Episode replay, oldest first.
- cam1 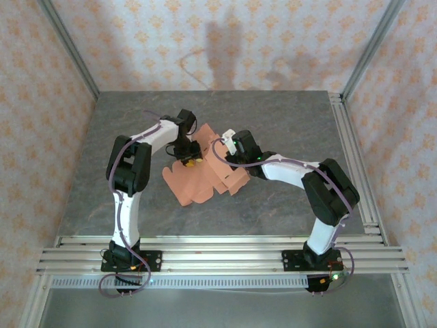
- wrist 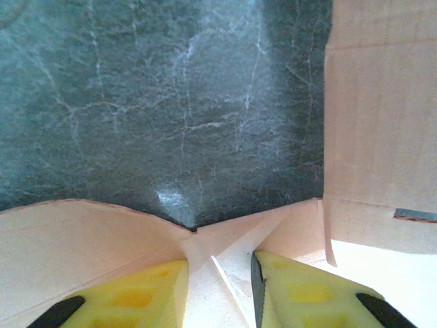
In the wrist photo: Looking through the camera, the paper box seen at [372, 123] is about 7.7 cm away.
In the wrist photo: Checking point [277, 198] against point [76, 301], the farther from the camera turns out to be point [277, 198].
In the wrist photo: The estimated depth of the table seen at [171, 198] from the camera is 8.0 cm.
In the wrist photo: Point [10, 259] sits 7.5 cm from the camera.
